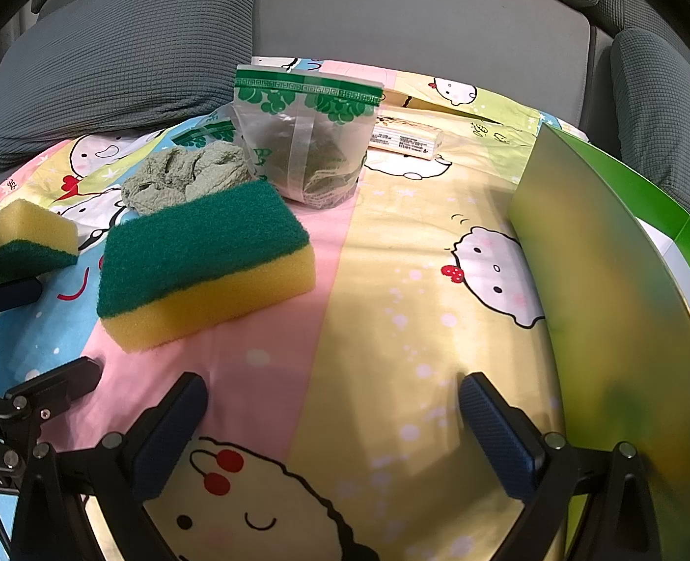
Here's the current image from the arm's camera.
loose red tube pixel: Not in frame.
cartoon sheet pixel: <408, 264>
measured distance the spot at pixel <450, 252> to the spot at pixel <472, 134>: 0.253m.
